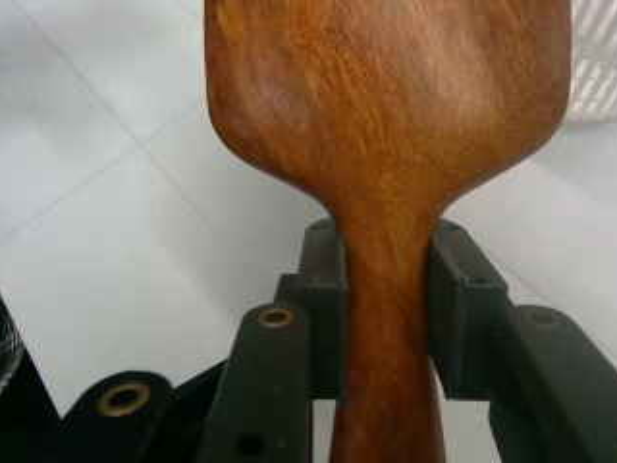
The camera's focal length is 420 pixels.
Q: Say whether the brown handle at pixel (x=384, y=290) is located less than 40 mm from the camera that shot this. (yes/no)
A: no
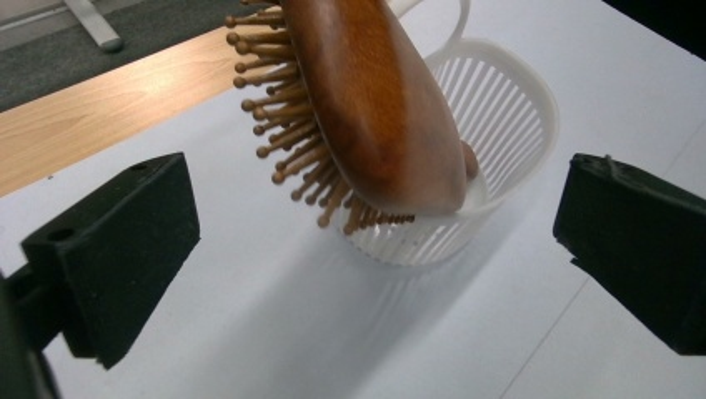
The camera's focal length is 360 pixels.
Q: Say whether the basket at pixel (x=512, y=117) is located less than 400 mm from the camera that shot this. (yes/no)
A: yes
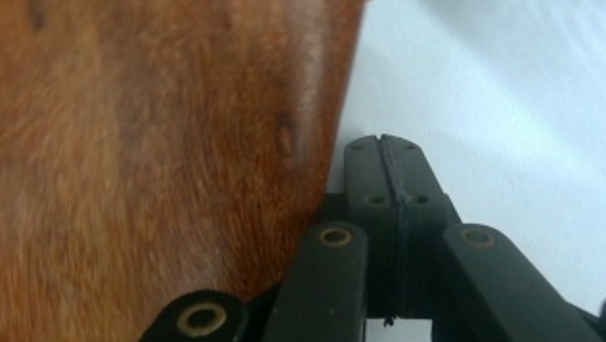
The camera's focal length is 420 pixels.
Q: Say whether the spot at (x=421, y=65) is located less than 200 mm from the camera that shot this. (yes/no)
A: yes
